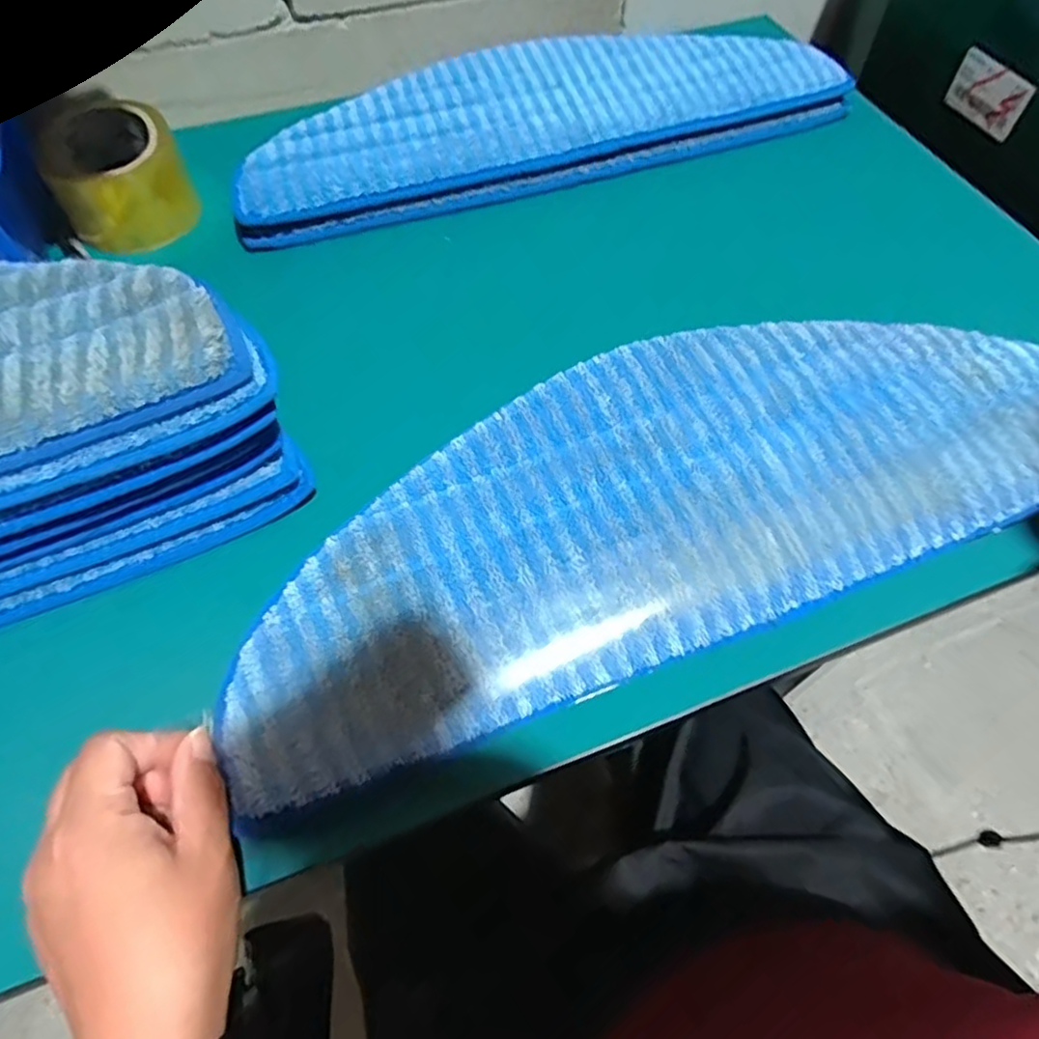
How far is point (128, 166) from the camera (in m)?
0.470
